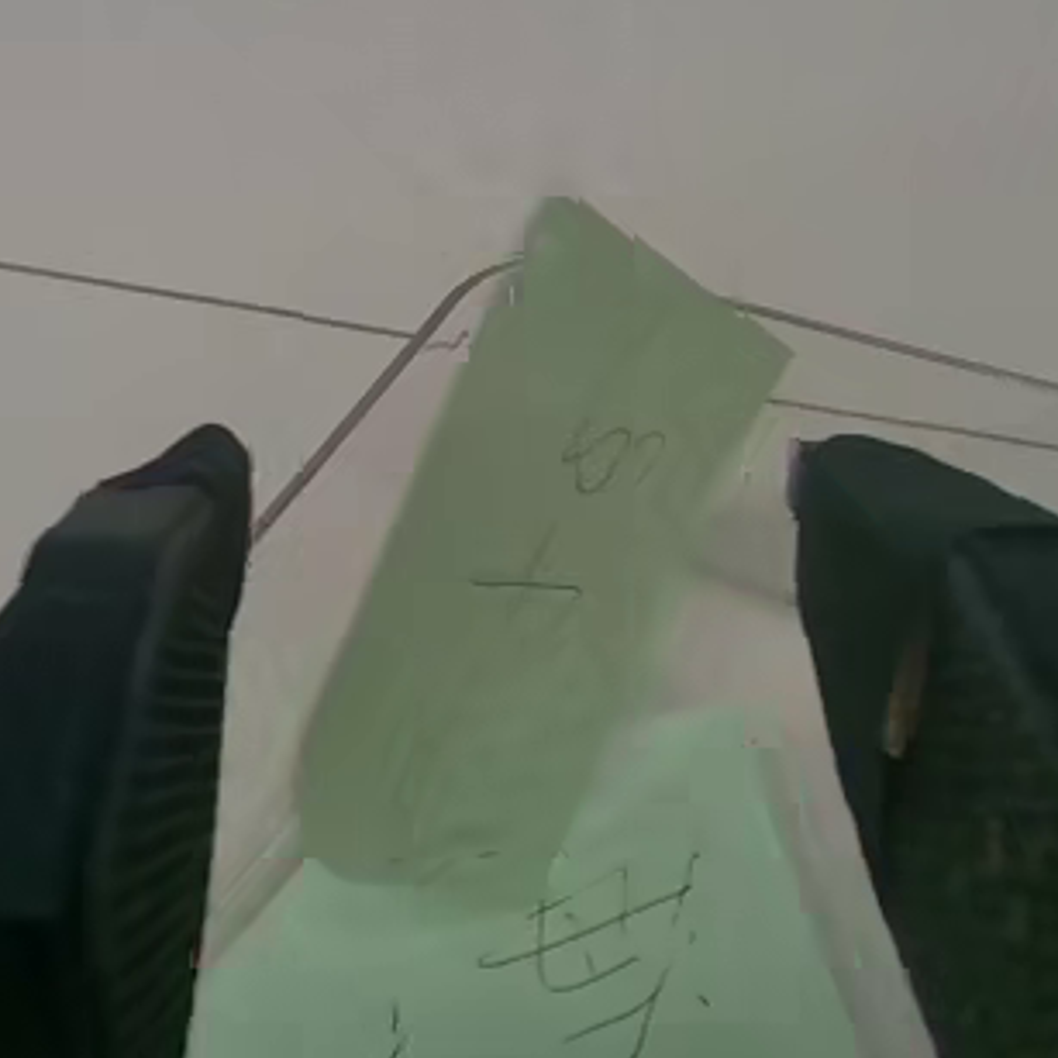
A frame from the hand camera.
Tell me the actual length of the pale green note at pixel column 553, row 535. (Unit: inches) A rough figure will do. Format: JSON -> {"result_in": 3}
